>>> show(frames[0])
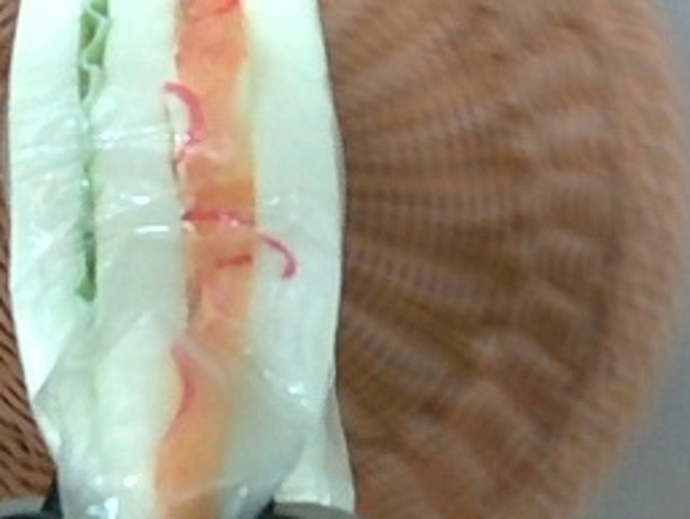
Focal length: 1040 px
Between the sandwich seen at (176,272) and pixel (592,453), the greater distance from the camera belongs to pixel (592,453).
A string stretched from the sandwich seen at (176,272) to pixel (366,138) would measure 19 cm.
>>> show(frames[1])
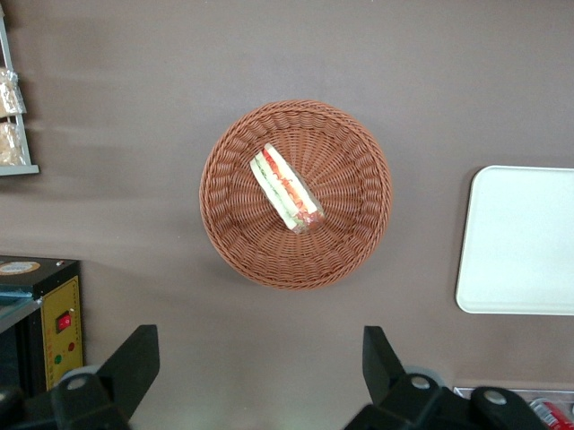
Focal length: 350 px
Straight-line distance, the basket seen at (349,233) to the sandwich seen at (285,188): 16 cm.
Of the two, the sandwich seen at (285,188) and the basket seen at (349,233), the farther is the basket.
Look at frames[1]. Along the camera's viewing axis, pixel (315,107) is 50 cm out.
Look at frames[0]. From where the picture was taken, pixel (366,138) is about 33 cm away.
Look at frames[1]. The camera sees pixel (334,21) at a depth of 53 cm.
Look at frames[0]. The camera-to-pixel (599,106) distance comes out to 29 cm.
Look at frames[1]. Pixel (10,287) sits 47 cm from the camera.
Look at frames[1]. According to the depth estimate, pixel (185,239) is 59 cm from the camera.
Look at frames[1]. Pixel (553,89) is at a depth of 56 cm.
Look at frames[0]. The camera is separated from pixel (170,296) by 15 cm.
